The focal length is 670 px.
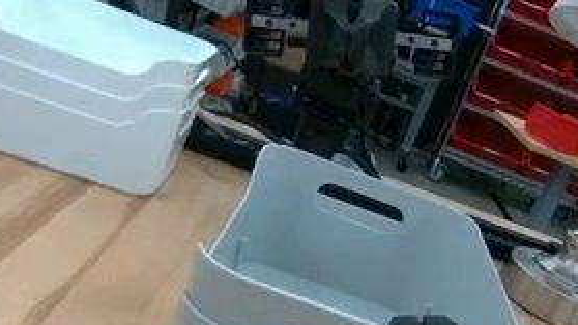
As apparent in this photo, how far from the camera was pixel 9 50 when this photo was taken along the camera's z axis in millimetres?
540

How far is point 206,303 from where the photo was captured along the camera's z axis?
0.234 meters

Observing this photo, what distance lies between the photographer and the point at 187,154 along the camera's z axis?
0.722m

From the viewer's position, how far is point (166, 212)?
22.30 inches

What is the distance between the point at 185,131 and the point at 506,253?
388 millimetres

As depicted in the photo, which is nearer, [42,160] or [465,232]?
[465,232]

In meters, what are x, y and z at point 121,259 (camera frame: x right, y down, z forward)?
(-0.114, 0.068, 0.467)

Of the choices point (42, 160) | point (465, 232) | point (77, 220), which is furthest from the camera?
point (42, 160)

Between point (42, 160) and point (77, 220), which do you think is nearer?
point (77, 220)

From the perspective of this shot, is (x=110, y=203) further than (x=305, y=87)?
No

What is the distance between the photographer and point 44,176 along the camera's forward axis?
55.3 cm

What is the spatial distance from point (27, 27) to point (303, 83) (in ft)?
0.862

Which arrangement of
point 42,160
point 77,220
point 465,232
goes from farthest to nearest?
1. point 42,160
2. point 77,220
3. point 465,232

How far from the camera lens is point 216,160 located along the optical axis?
738 millimetres

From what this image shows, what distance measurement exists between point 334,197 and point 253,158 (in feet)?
1.051

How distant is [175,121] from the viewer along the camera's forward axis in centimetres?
56.0

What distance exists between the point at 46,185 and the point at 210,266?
0.347 meters

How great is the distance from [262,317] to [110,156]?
361 millimetres

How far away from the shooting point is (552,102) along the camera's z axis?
4586 millimetres

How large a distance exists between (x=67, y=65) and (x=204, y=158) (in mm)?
215

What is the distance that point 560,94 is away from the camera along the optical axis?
455.0cm

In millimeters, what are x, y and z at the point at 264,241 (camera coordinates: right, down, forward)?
(-14, 49, 410)

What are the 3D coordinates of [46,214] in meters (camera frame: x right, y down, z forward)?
(-0.172, 0.038, 0.494)
